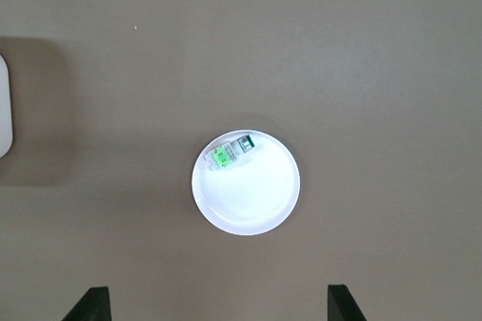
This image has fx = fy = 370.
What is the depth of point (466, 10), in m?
0.587
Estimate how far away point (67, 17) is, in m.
0.613
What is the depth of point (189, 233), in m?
0.669
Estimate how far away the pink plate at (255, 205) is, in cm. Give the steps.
True span ~ 18.6 cm
Opposite edges: (208, 220), (283, 145)
Span in the image = sqrt((283 - 208)**2 + (220 - 145)**2) = 106 px
Depth = focal length * true span / span in the image = 370 * 18.6 / 106 = 64.9 cm
